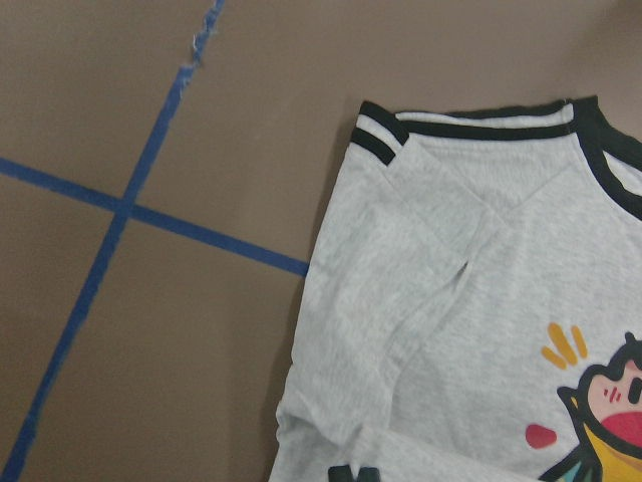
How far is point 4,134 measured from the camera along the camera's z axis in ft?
1.04

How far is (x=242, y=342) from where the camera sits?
0.31 meters

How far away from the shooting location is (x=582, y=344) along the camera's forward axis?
1.122 ft

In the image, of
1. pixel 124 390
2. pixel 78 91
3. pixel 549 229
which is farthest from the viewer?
pixel 549 229

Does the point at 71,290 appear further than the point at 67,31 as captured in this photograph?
No

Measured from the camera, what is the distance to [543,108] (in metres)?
0.39

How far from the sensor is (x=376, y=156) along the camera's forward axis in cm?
34.4

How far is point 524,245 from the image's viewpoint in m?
0.35

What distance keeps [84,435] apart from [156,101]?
0.23 metres

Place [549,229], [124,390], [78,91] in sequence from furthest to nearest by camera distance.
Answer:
[549,229] → [78,91] → [124,390]

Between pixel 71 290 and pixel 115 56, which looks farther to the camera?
pixel 115 56

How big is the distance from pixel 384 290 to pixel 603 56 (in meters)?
0.30

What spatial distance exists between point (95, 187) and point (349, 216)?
0.577 ft

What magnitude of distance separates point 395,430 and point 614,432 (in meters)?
0.16

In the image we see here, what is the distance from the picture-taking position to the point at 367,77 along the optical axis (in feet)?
1.22

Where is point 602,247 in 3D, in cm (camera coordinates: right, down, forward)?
(21.7, 0.3, 36.1)

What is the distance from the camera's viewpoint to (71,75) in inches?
13.17

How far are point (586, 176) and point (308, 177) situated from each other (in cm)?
22.5

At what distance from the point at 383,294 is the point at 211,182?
0.14 metres

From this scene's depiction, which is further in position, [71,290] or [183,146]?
[183,146]

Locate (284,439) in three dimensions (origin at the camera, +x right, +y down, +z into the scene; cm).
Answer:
(-2.3, 12.2, 29.2)

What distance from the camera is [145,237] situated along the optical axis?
316 mm

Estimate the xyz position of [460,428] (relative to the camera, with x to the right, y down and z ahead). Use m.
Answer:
(0.094, 0.124, 0.314)
